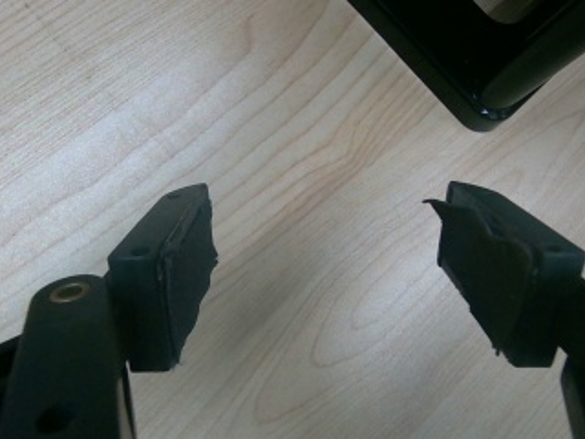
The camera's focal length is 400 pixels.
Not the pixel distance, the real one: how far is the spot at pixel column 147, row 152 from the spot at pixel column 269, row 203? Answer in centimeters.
My estimate is 5.4 cm.
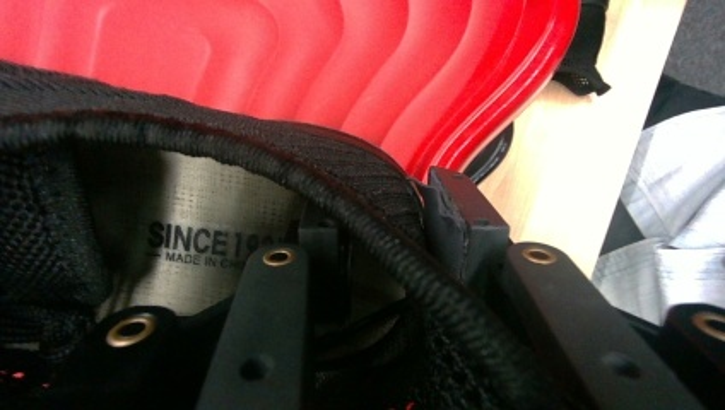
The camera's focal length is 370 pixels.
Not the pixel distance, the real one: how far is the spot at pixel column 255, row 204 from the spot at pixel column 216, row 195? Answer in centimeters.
My estimate is 2.2 cm.
